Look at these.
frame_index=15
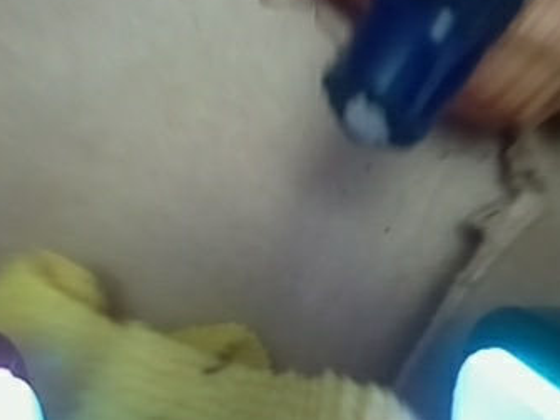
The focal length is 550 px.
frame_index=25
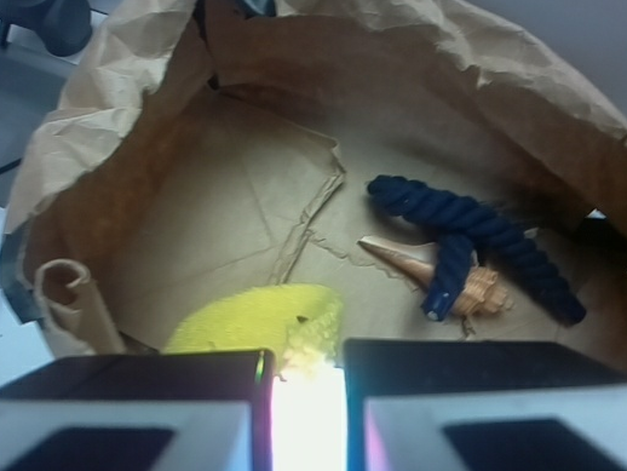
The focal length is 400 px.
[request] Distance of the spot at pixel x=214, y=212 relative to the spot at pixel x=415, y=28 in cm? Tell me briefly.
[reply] Around 15.3cm, point to point.
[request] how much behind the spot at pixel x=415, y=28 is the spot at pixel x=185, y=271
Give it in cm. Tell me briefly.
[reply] by 7.3cm
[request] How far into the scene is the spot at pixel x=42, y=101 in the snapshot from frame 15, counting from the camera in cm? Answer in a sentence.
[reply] That's 9.0cm.
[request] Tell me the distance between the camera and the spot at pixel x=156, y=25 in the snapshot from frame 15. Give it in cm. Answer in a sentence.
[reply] That's 9.0cm.
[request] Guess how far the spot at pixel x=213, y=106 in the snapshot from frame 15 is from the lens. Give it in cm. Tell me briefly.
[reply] Close to 9.0cm.
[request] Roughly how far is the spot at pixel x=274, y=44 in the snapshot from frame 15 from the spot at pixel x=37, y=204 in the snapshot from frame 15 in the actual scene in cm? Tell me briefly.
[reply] About 4.8cm.
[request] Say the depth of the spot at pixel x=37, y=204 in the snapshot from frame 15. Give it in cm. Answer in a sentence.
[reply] I'd estimate 9.0cm.
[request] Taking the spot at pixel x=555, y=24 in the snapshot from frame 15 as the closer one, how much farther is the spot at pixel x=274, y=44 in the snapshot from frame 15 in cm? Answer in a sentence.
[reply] The spot at pixel x=274, y=44 in the snapshot from frame 15 sits 2.3cm further back.
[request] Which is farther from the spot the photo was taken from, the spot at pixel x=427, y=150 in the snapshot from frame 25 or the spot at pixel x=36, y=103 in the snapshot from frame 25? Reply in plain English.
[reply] Farther: the spot at pixel x=36, y=103 in the snapshot from frame 25
